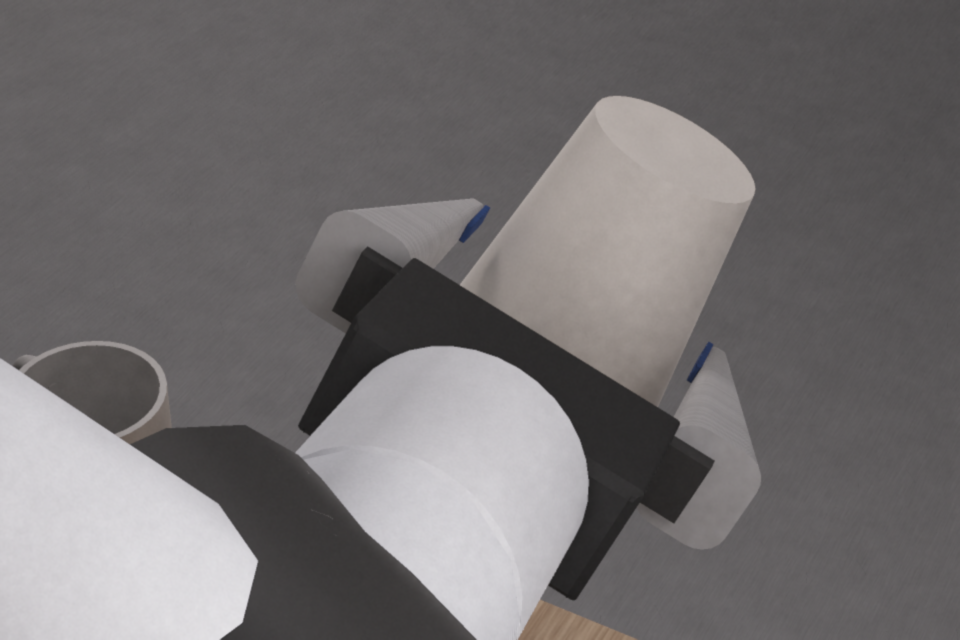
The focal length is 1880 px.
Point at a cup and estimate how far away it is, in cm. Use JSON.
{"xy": [620, 241], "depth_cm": 63.1}
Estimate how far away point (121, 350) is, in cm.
84.0
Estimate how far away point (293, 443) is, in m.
2.226
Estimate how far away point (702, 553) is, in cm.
210.0
